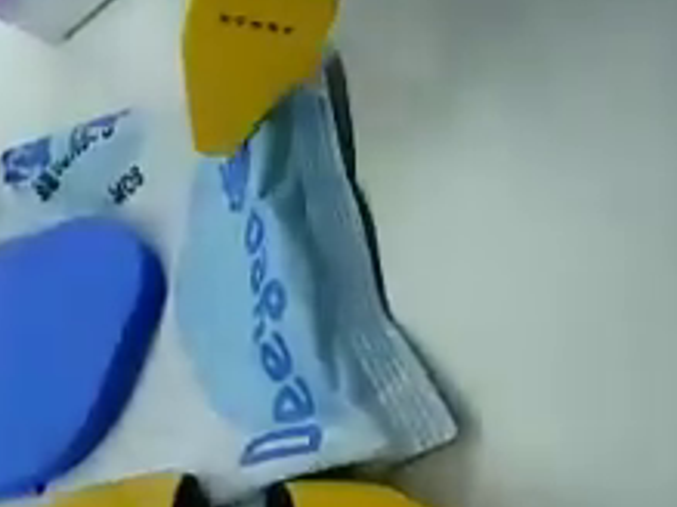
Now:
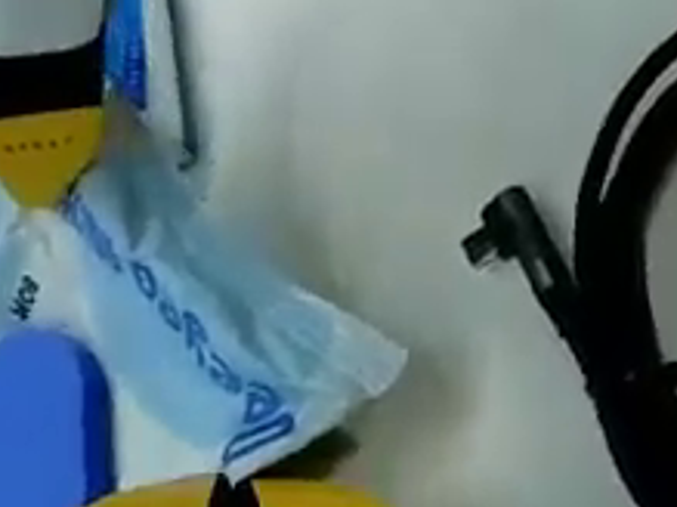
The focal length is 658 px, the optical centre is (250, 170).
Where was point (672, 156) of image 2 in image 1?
out of view
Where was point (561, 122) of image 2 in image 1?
out of view
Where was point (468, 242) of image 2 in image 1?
out of view
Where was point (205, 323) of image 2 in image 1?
moved
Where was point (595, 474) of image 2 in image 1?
out of view
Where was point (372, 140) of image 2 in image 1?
out of view
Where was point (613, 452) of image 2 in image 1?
out of view
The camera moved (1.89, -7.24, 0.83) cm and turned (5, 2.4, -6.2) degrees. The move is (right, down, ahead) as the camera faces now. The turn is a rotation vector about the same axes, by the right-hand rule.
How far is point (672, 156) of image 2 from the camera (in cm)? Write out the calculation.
Match in image 1: out of view, so can't triangulate
Depth ≈ 12.2 cm
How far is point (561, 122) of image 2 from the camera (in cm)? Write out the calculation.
Match in image 1: out of view, so can't triangulate
Depth ≈ 14.3 cm
